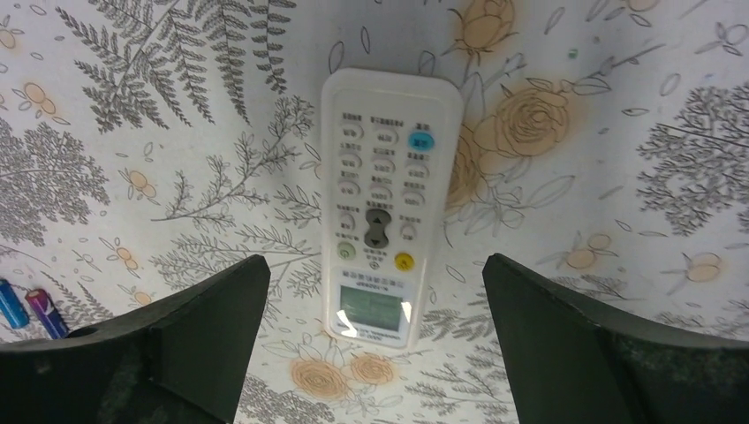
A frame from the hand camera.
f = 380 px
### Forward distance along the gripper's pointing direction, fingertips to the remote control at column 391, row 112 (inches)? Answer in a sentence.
That'd be 1.2 inches.

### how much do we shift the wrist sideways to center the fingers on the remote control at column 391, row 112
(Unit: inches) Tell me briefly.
Looks like 0.2 inches right.

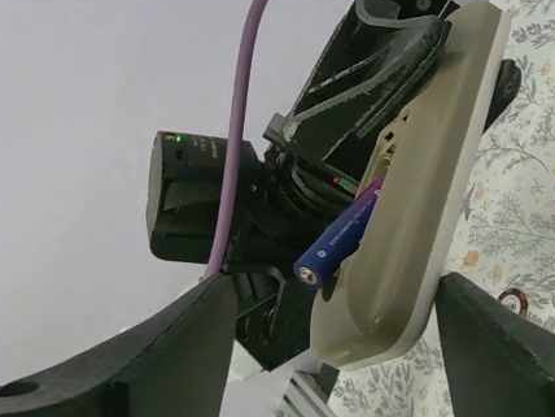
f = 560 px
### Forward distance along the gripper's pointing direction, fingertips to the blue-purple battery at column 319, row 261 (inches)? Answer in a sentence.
That'd be 0.5 inches.

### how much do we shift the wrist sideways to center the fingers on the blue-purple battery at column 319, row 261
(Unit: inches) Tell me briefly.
Looks like 0.2 inches left.

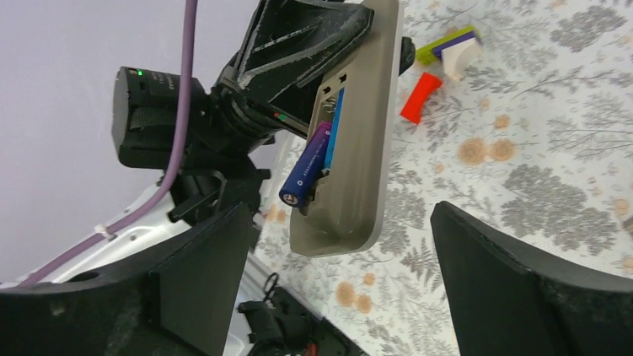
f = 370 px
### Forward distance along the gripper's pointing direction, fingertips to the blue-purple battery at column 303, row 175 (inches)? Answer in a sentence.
That'd be 0.4 inches.

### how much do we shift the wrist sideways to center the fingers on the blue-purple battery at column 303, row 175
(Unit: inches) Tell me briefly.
Looks like 0.6 inches left.

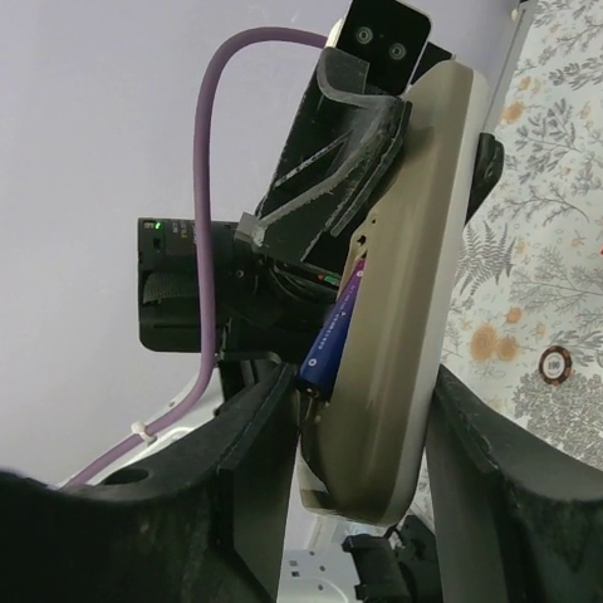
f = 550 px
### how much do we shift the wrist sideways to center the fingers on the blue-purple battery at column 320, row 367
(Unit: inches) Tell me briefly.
Looks like 0.4 inches left.

